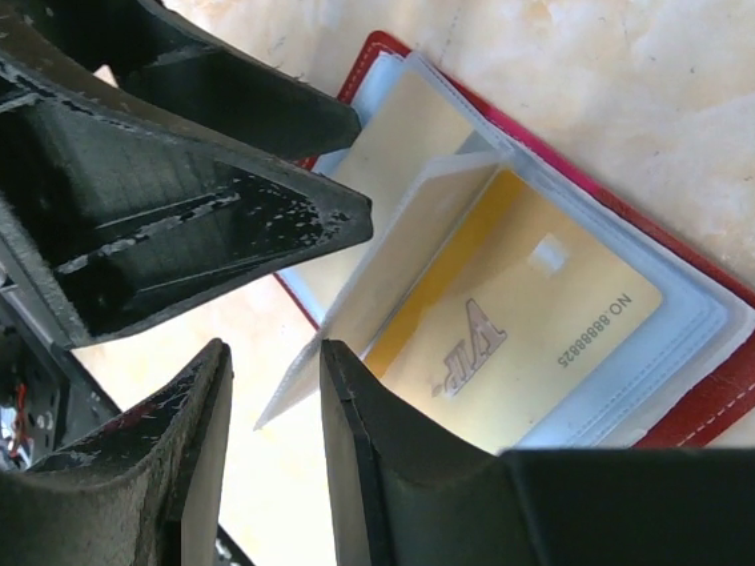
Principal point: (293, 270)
Query: Identify the yellow credit card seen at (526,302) and give its position relative to the camera as x, y, z in millimetres, using the axes x right, y forward, z up.
Result: 67, 164, -9
